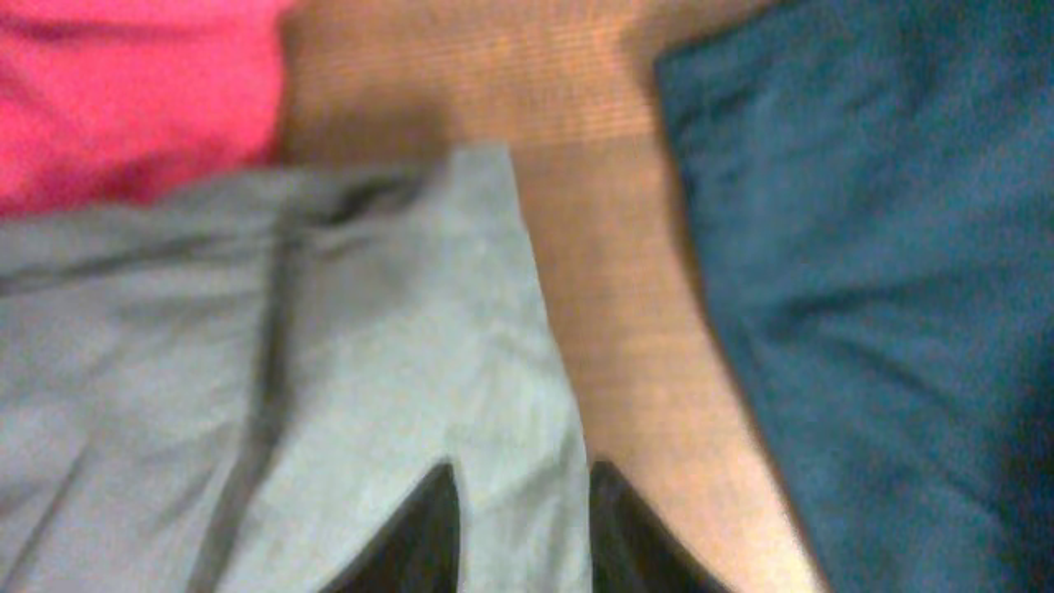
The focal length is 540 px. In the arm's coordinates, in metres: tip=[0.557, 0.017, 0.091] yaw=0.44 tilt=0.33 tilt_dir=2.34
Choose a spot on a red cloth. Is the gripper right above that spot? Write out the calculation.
Red cloth: pixel (140, 79)
Where the gripper would land: (551, 371)
Gap right in the picture ≈ -0.131 m
Gap up in the picture ≈ 0.090 m
Picture right, in the arm's axes = (cos(yaw), sin(yaw)) = (cos(0.44), sin(0.44)) = (0.905, 0.426)
Picture up, in the arm's axes = (-sin(yaw), cos(yaw)) = (-0.426, 0.905)
Move = gap right × picture right + gap up × picture up = -0.131 × (0.905, 0.426) + 0.090 × (-0.426, 0.905) = (-0.157, 0.026) m
New position = tip + move = (0.557, 0.017) + (-0.157, 0.026) = (0.400, 0.043) m
Length of the move = √((-0.157)² + 0.026²) = 0.159 m
Lined up (within 0.02 m)? 0.159 ≥ 0.02, so no
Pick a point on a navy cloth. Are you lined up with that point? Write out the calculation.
Navy cloth: pixel (858, 112)
Where the gripper would land: (551, 371)
Gap right in the picture ≈ 0.096 m
Gap up in the picture ≈ 0.082 m
Picture right, in the arm's axes = (cos(yaw), sin(yaw)) = (cos(0.44), sin(0.44)) = (0.905, 0.426)
Picture up, in the arm's axes = (-sin(yaw), cos(yaw)) = (-0.426, 0.905)
Move = gap right × picture right + gap up × picture up = 0.096 × (0.905, 0.426) + 0.082 × (-0.426, 0.905) = (0.052, 0.115) m
New position = tip + move = (0.557, 0.017) + (0.052, 0.115) = (0.609, 0.132) m
Length of the move = √(0.052² + 0.115²) = 0.126 m
Lined up (within 0.02 m)? 0.126 ≥ 0.02, so no
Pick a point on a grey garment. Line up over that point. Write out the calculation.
Grey garment: pixel (275, 340)
Where the gripper would land: (551, 371)
Gap right in the picture ≈ -0.087 m
Gap up in the picture ≈ 0.009 m
Picture right, in the arm's axes = (cos(yaw), sin(yaw)) = (cos(0.44), sin(0.44)) = (0.905, 0.426)
Picture up, in the arm's axes = (-sin(yaw), cos(yaw)) = (-0.426, 0.905)
Move = gap right × picture right + gap up × picture up = -0.087 × (0.905, 0.426) + 0.009 × (-0.426, 0.905) = (-0.083, -0.029) m
New position = tip + move = (0.557, 0.017) + (-0.083, -0.029) = (0.474, -0.012) m
Length of the move = √((-0.083)² + (-0.029)²) = 0.088 m
Lined up to begin with (within 0.02 m)? 0.088 ≥ 0.02, so no
